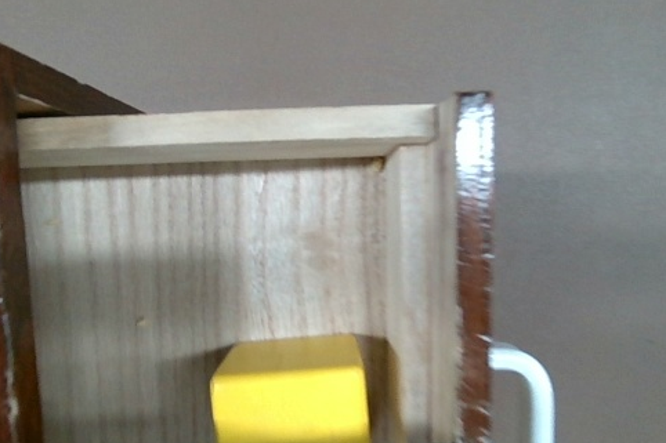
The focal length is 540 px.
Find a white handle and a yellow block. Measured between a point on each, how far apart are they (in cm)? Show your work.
White handle: pixel (507, 359), depth ≈ 17.9 cm
Yellow block: pixel (289, 400), depth ≈ 15.4 cm
Gap across the image ≈ 7.3 cm
Depth gap = 17.9 - 15.4 = 2.5 cm
Straight-line distance = √(gap across the image² + depth gap²) = √(7.3² + 2.5²) = 7.7 cm
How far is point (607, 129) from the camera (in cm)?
31.1
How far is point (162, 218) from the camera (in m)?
0.18
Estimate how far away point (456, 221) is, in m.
0.13
